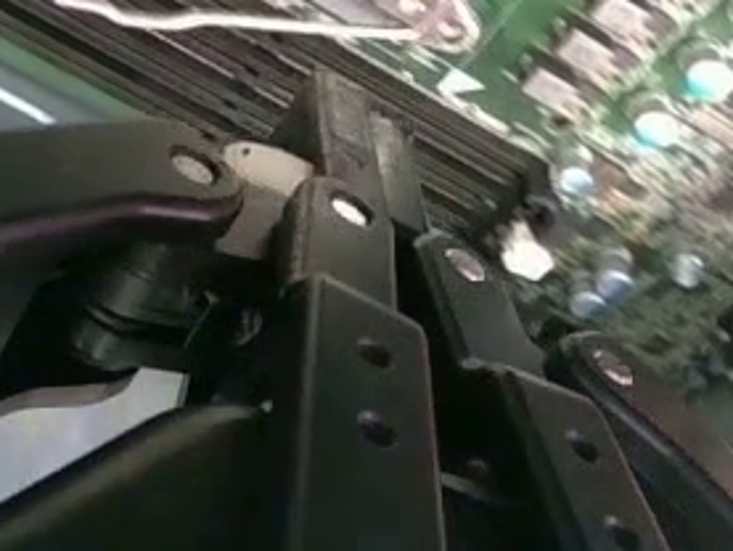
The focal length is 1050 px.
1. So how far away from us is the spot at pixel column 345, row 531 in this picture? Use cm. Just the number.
7.4
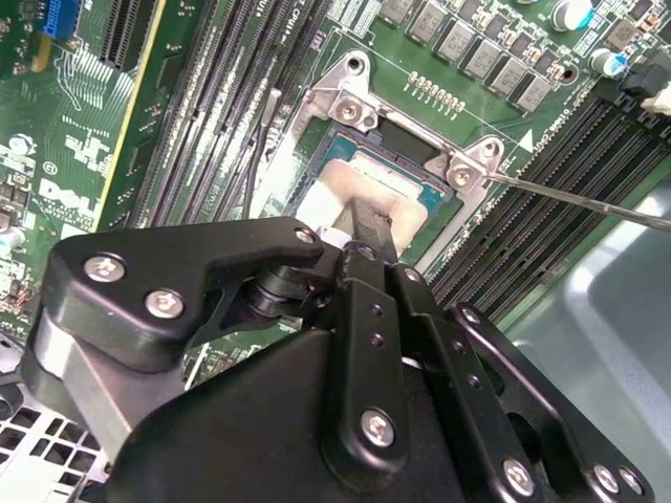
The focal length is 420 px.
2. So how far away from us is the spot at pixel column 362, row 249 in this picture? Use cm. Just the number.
12.3
